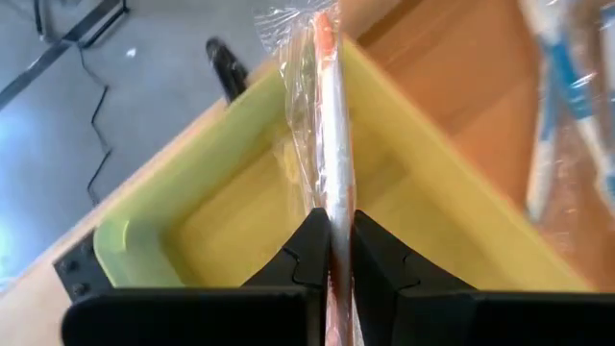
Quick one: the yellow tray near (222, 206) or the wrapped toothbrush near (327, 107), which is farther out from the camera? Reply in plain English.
The farther one is the yellow tray.
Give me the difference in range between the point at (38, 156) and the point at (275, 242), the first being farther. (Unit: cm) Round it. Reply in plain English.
Around 110 centimetres deeper.
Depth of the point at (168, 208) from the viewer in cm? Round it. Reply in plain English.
Depth: 22 centimetres.
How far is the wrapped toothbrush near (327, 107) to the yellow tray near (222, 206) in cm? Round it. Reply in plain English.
I get 15 centimetres.
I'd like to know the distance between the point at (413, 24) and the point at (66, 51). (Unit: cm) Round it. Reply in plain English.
The distance is about 168 centimetres.
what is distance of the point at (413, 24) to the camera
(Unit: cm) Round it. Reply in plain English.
The camera is 23 centimetres from the point at (413, 24).
